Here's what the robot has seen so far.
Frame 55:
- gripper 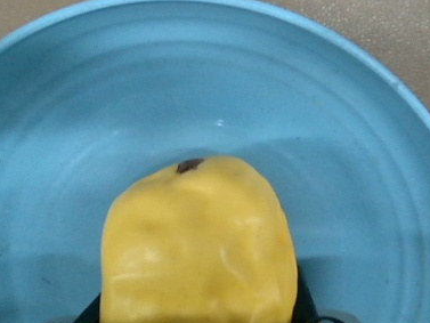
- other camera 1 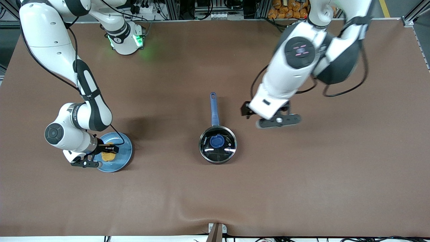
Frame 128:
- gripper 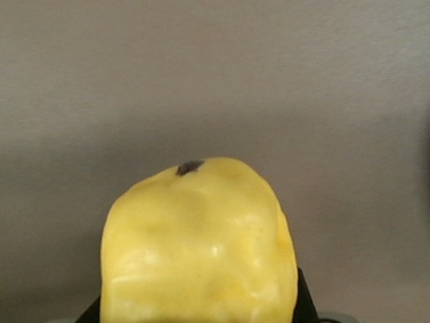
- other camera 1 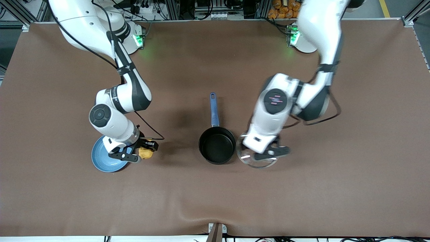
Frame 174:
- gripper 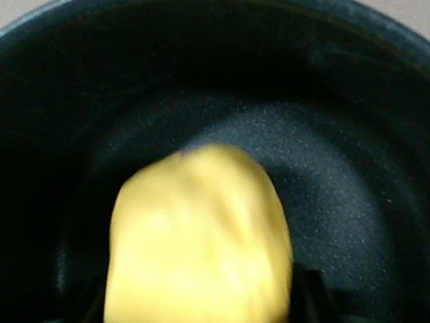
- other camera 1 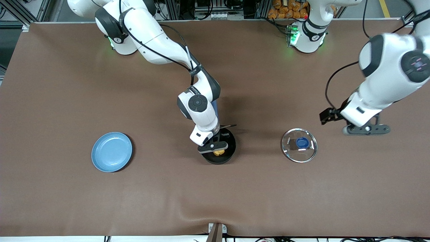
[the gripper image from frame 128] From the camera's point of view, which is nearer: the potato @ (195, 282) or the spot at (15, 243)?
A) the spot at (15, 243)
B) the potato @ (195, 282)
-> B
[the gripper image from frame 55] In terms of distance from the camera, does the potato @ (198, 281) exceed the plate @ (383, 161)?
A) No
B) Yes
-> A
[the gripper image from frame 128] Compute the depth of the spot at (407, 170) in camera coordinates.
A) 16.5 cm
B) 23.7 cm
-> B
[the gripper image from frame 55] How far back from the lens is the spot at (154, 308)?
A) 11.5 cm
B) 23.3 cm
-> A
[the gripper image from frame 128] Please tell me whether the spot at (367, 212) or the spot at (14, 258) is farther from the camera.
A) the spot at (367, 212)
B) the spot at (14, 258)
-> B
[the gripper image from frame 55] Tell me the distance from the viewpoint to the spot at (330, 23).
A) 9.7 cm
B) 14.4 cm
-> B
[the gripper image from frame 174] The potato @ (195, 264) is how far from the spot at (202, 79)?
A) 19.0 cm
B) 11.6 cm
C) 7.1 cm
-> C
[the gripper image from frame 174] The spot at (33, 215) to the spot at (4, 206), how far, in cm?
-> 1.6 cm
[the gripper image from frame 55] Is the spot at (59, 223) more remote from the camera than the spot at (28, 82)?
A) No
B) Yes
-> B
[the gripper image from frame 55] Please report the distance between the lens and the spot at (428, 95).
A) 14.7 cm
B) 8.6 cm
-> A
